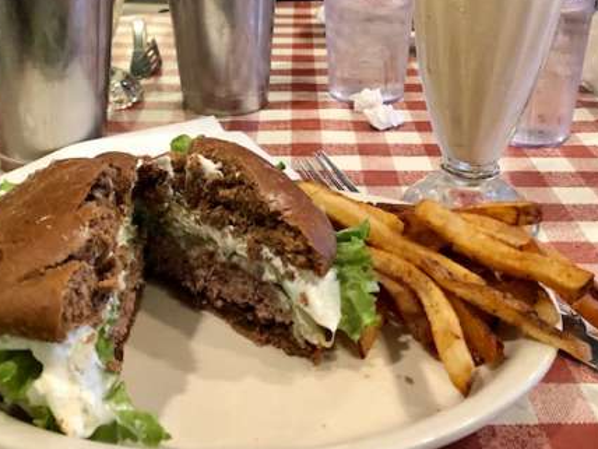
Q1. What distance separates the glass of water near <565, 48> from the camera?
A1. I'd estimate 71.4 cm.

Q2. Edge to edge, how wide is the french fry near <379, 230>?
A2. 1.0 cm

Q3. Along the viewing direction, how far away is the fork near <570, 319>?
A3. Maybe 52.9 cm.

